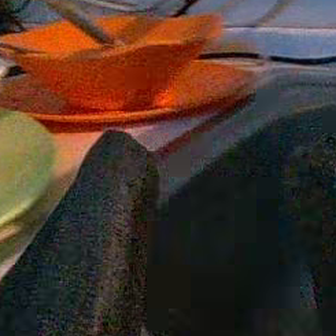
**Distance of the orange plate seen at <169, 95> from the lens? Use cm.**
roughly 44.9 cm

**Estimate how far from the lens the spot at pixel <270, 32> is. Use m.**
roughly 0.547 m

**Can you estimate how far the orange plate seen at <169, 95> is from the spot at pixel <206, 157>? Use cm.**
roughly 11.7 cm

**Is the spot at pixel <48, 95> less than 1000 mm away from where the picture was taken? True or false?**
true

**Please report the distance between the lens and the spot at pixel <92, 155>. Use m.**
roughly 0.095 m

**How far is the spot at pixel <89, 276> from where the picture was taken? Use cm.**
roughly 6.8 cm

